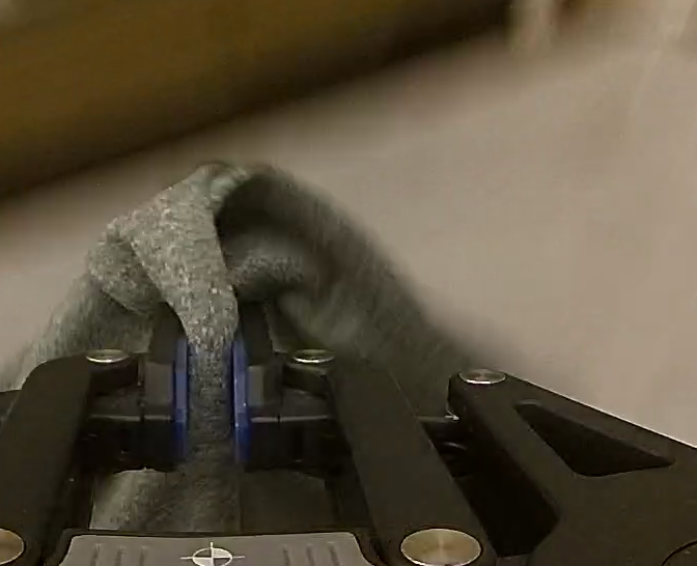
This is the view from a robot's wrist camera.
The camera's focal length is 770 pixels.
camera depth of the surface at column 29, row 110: 135.5 centimetres
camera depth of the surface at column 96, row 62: 134.5 centimetres
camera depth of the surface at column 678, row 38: 45.5 centimetres
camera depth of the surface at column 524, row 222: 35.1 centimetres
